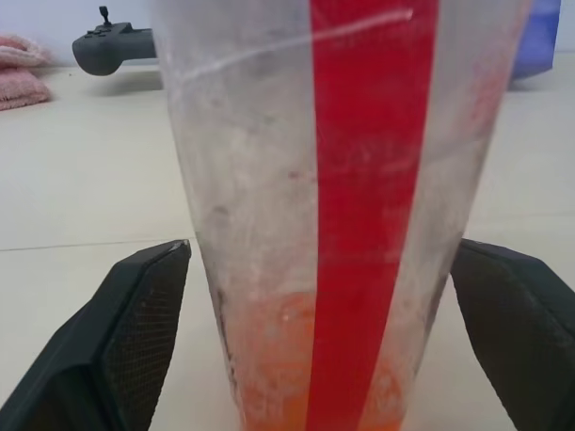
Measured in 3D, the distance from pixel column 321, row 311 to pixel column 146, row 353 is 0.034 m.
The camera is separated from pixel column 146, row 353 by 0.069 m.
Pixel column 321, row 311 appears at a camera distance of 0.061 m.
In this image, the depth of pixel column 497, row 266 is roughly 0.075 m.
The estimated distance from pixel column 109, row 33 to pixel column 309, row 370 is 0.450 m.
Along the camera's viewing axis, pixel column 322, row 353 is 0.065 m out.
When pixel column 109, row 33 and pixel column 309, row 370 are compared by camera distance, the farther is pixel column 109, row 33.
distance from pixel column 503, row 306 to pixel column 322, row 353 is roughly 0.038 m
